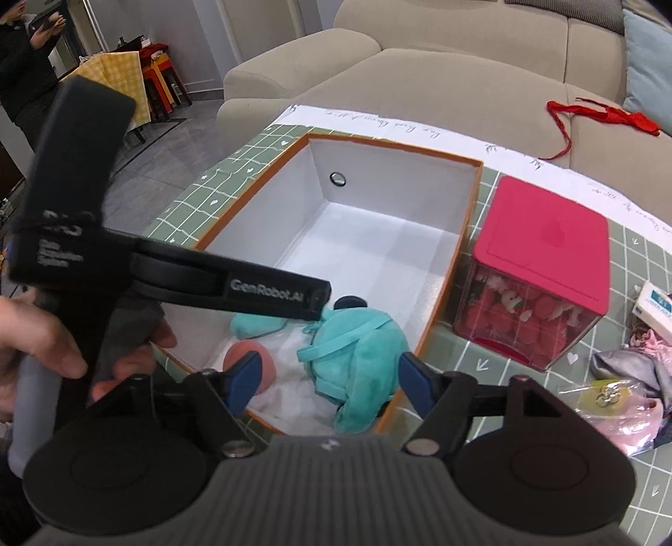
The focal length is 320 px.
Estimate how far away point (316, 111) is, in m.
0.658
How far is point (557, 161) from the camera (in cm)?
46.7
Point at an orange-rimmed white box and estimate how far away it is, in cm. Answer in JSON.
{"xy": [371, 255], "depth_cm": 37.8}
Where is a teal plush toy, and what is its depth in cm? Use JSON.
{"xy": [361, 357], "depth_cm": 24.9}
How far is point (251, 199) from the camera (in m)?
0.318
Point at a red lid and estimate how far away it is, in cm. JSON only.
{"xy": [546, 252], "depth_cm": 20.1}
